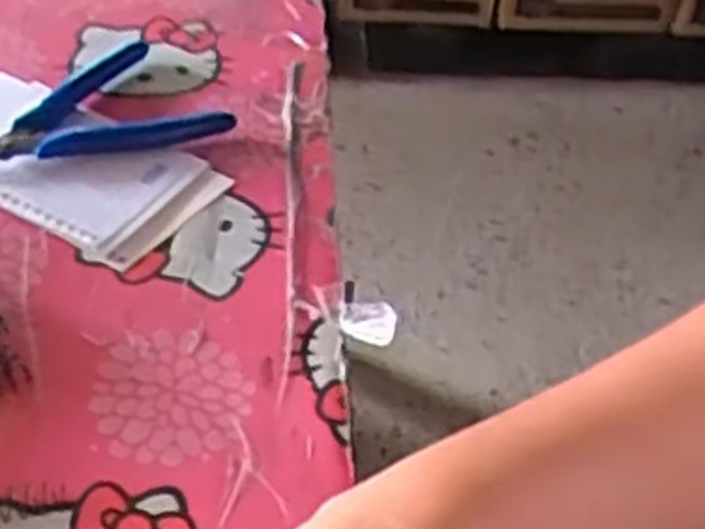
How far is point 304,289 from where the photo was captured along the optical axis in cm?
47.8

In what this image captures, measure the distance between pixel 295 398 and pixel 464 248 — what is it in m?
1.40

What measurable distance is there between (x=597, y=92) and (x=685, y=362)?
74.24 inches

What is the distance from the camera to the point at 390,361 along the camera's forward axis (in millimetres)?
1572

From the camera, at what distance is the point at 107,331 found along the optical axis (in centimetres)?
45.1

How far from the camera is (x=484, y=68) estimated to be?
215.8 centimetres

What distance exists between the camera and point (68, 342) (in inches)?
17.56

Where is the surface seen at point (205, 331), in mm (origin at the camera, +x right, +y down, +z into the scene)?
(-60, 27, 455)

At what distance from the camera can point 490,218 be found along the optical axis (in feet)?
6.11

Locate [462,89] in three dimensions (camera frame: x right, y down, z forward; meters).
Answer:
(0.206, -0.331, 2.155)

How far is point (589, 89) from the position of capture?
7.103 feet

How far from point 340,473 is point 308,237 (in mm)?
132

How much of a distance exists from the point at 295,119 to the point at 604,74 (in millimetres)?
1706

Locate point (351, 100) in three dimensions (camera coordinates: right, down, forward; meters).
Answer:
(-0.004, -0.315, 2.172)

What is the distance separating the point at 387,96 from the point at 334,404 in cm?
178.2

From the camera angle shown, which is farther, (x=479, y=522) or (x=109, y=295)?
(x=109, y=295)

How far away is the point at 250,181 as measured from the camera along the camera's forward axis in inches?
20.88

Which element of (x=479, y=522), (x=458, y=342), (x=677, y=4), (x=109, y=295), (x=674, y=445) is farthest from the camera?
(x=677, y=4)

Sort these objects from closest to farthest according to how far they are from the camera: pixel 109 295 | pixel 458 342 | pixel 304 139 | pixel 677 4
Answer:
pixel 109 295 < pixel 304 139 < pixel 458 342 < pixel 677 4

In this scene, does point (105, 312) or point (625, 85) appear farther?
point (625, 85)

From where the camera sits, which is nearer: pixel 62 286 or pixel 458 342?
pixel 62 286

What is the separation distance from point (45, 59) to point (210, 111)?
100 millimetres

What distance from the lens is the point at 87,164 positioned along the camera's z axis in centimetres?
51.9
